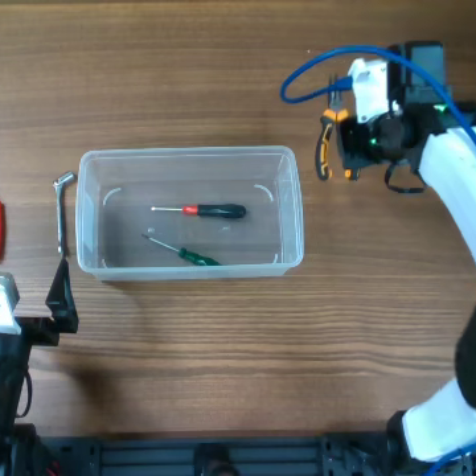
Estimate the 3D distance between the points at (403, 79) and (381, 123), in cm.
6.7
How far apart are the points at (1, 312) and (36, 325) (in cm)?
4.8
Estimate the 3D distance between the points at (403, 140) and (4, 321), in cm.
47.1
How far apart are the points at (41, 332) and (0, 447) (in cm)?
12.9
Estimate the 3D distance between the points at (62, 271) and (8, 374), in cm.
13.5
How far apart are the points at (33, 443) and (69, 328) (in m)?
0.137
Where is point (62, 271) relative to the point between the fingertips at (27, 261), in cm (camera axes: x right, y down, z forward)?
5.1, 1.2, -2.9
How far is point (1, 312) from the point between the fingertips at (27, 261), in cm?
8.7
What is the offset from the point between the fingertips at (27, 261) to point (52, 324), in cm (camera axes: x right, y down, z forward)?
3.8, 7.5, -3.2
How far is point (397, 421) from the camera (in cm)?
70.9
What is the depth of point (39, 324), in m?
0.676
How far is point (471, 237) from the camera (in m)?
0.529
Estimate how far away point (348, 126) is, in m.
0.764
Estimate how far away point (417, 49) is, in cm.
63.8
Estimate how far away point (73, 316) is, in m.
0.720
